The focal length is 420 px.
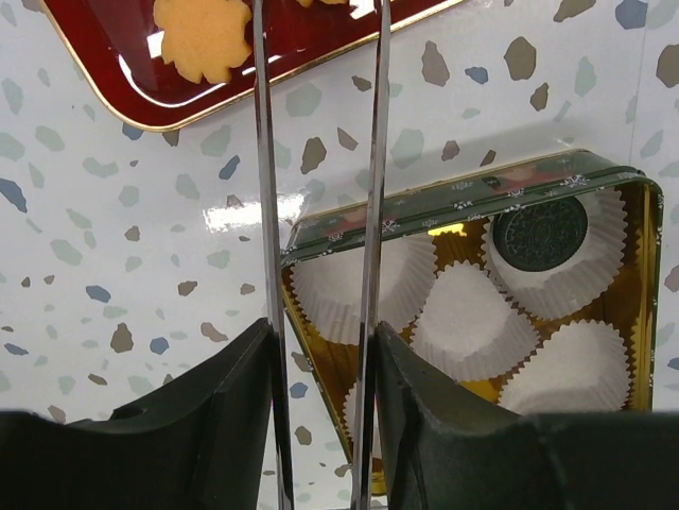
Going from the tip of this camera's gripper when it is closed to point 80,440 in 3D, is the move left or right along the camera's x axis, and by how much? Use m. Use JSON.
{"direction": "left", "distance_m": 0.018}

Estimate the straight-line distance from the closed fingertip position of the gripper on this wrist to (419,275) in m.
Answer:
0.079

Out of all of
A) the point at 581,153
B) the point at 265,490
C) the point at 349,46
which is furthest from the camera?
the point at 265,490

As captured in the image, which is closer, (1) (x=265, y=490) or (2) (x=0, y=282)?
(2) (x=0, y=282)

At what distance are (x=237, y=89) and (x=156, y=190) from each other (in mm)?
80

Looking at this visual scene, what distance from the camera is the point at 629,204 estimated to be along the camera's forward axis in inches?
7.30

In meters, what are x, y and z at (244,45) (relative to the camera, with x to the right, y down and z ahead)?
(-0.045, -0.094, 0.182)

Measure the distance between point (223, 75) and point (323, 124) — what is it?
0.052m

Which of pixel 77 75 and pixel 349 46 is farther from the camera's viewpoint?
pixel 77 75

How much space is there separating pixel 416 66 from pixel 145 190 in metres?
0.159

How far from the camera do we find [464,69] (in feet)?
0.648

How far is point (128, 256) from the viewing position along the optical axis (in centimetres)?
25.0

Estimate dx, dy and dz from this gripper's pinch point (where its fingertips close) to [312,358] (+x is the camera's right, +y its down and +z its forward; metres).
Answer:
(-0.009, 0.027, 0.066)

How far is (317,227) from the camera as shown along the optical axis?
20.9 cm

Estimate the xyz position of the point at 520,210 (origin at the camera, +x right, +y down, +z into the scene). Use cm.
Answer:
(8.7, -2.4, 20.6)

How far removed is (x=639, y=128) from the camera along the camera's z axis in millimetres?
205

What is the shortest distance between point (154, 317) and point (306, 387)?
0.112 m

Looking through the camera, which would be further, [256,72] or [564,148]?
[564,148]

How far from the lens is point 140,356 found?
0.931 feet

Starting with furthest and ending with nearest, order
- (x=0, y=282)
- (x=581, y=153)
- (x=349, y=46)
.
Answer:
(x=0, y=282) > (x=581, y=153) > (x=349, y=46)

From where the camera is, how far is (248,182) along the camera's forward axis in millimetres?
226

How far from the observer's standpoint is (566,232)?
210mm

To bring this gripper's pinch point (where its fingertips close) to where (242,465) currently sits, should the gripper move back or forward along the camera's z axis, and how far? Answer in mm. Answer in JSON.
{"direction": "back", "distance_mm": 56}

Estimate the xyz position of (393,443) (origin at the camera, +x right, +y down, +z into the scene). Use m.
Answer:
(0.010, 0.039, 0.086)

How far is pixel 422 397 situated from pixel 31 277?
0.281 m

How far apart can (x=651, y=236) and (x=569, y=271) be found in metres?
0.050

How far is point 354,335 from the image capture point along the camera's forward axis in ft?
0.775
